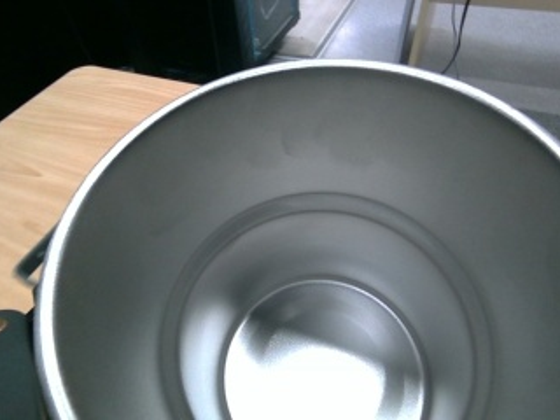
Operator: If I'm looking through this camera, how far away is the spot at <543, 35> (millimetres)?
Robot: 1744 mm
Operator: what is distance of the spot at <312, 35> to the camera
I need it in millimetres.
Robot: 1912 mm
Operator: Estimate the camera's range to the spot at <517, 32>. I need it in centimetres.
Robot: 178.5 cm
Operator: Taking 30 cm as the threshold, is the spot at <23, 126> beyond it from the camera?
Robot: yes
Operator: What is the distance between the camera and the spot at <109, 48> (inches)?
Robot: 53.7 in
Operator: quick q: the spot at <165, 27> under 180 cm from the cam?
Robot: yes
